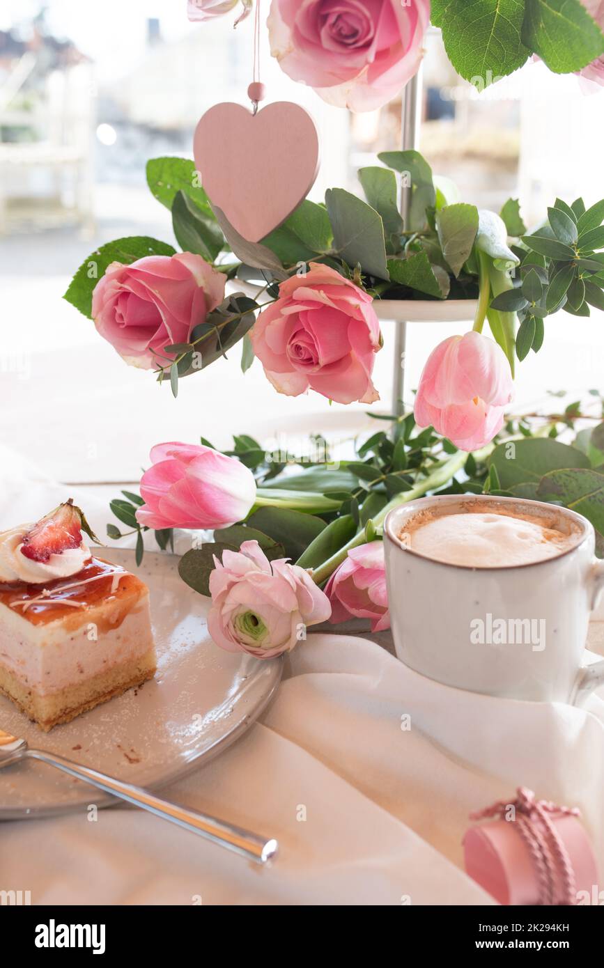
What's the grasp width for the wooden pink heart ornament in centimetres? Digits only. 5.7
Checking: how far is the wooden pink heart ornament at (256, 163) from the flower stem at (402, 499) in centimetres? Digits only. 18.4
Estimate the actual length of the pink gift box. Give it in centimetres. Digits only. 4.6
